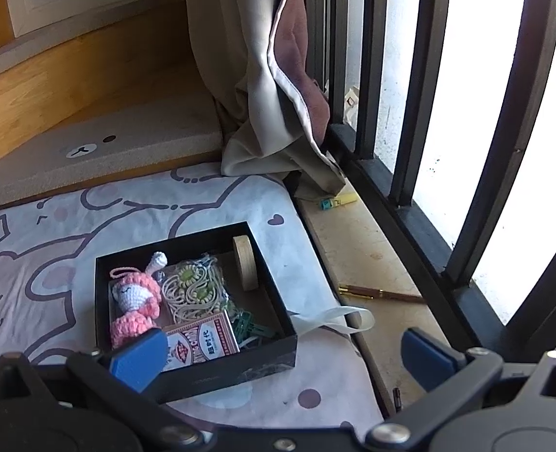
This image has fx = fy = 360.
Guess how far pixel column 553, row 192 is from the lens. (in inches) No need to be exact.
10in.

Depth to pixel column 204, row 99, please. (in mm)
752mm.

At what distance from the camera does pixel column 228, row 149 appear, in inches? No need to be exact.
25in.

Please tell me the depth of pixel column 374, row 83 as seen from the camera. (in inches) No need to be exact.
19in.

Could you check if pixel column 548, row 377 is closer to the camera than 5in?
Yes.

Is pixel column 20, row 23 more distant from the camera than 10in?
Yes.

